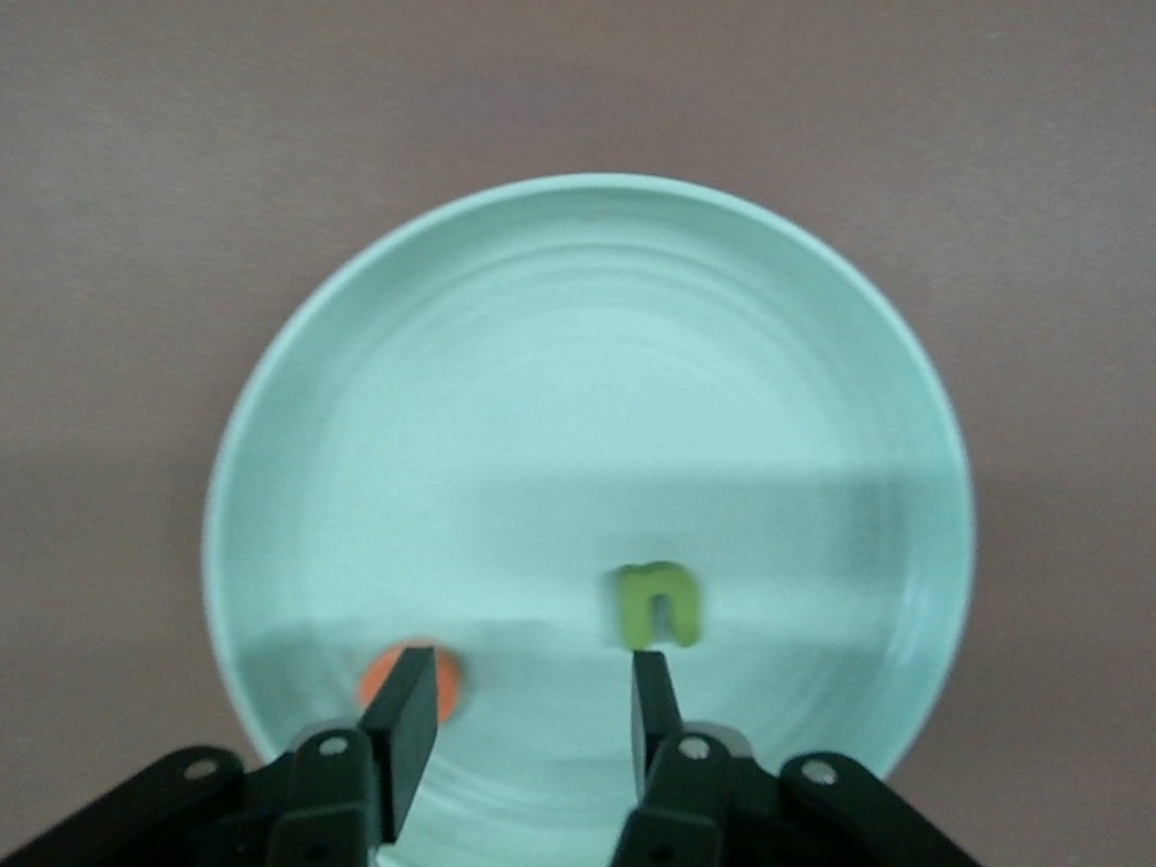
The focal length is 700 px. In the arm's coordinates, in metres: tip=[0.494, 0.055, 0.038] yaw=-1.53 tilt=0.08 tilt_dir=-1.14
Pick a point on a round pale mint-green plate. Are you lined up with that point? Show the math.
Round pale mint-green plate: pixel (575, 378)
Going straight down, the gripper lands at: (534, 633)
Offset right in the picture ≈ 0.012 m
Offset up in the picture ≈ 0.073 m
Picture right, in the arm's axes = (cos(yaw), sin(yaw)) = (cos(-1.53), sin(-1.53)) = (0.041, -0.999)
Picture up, in the arm's axes = (-sin(yaw), cos(yaw)) = (0.999, 0.041)
Move = offset right · picture right + offset up · picture up = 0.012 · (0.041, -0.999) + 0.073 · (0.999, 0.041) = (0.073, -0.009) m
Goal = tip + move = (0.494, 0.055) + (0.073, -0.009) = (0.567, 0.046) m
Length of the move = √(0.073² + (-0.009)²) = 0.074 m
Lined up (within 0.02 m)? 0.074 ≥ 0.02, so no
